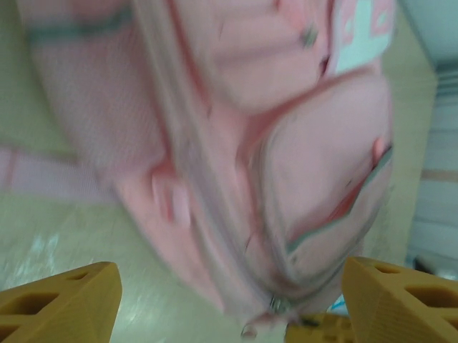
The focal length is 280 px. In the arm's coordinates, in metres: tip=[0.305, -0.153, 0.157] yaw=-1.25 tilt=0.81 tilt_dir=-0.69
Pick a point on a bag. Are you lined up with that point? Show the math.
Bag: pixel (232, 118)
Where the gripper would land if lowered vertically: (96, 207)
Error right in the image ≈ 0.066 m
Error up in the image ≈ 0.062 m
Image right, in the arm's axes = (cos(yaw), sin(yaw)) = (cos(-1.25), sin(-1.25)) = (0.315, -0.949)
Image up, in the arm's axes = (-sin(yaw), cos(yaw)) = (0.949, 0.315)
Move = error right × image right + error up × image up = 0.066 × (0.315, -0.949) + 0.062 × (0.949, 0.315) = (0.080, -0.043) m
Goal = tip + move = (0.305, -0.153) + (0.080, -0.043) = (0.385, -0.196) m
Distance to move = √(0.080² + (-0.043)²) = 0.091 m
Lined up (within 0.02 m)? 0.091 ≥ 0.02, so no
